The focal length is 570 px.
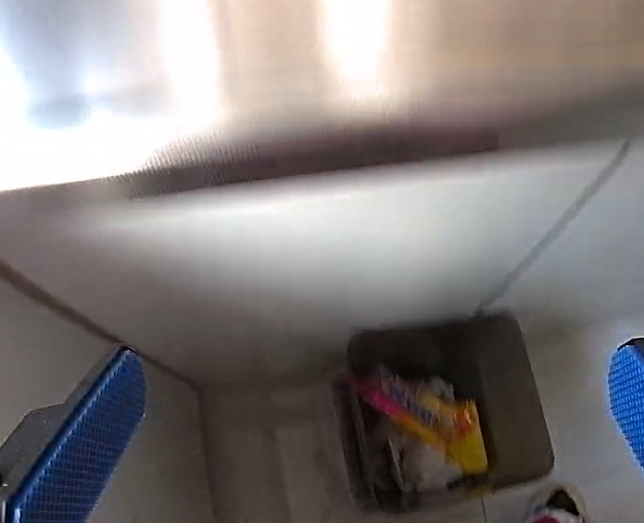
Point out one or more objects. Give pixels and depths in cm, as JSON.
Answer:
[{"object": "bin", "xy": [515, 379], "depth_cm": 61.6}, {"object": "counter", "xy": [473, 7], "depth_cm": 18.1}, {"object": "pink-and-yellow wrapper", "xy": [423, 409], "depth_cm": 68.4}]

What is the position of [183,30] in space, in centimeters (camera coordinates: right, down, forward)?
(-4.8, -7.7, 17.8)

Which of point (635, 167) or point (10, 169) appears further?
point (635, 167)

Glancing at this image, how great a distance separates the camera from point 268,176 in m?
0.18

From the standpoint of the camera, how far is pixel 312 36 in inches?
6.96

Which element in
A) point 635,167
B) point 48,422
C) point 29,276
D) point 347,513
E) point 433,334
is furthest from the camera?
point 347,513

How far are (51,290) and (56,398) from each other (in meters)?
0.08

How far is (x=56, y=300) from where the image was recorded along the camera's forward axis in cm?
38.2

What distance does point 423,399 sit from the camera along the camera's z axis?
68.7cm

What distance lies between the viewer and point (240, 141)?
0.17 m

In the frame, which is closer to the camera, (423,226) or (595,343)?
(423,226)

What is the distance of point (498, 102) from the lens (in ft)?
0.55

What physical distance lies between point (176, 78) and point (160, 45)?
16mm

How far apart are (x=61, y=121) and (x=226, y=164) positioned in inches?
2.28

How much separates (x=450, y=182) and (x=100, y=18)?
7.33 inches

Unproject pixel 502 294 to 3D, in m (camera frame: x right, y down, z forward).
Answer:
(0.182, 0.036, 0.558)

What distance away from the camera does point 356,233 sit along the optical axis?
1.098 ft

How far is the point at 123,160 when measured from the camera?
0.539 feet
